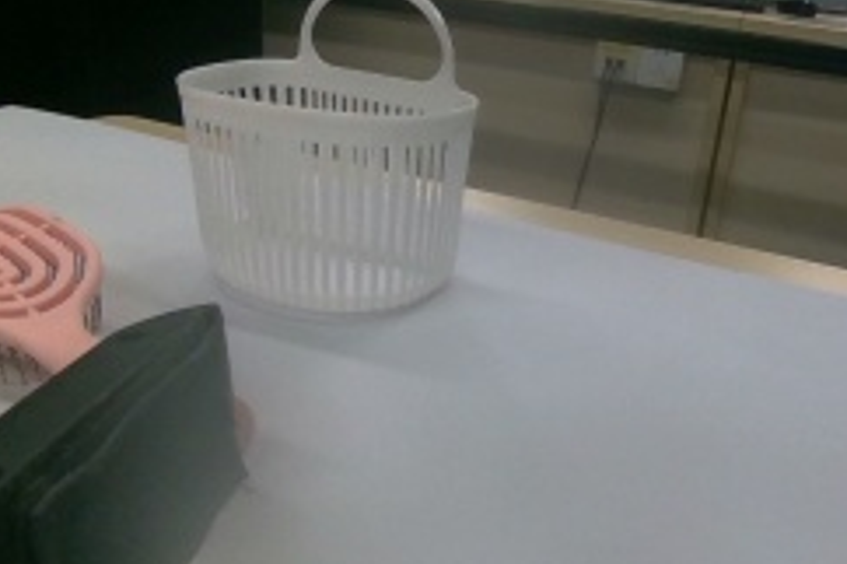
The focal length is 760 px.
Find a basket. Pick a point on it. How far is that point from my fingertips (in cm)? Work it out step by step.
Where the fingertips would meet: pixel (587, 323), depth: about 11.2 cm
Basket: pixel (330, 148), depth: about 30.9 cm
Ahead = object depth - fingertip depth = 30.9 - 11.2 = 19.7 cm
Right of the fingertips: about -8.9 cm
Down from the fingertips: about -5.9 cm
Distance = sqrt(ahead^2 + right^2 + down^2) = sqrt(19.7^2 + (-8.9)^2 + (-5.9)^2) = 22.4 cm
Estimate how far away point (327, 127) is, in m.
0.305
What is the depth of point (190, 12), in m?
1.382
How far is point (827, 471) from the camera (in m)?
0.273
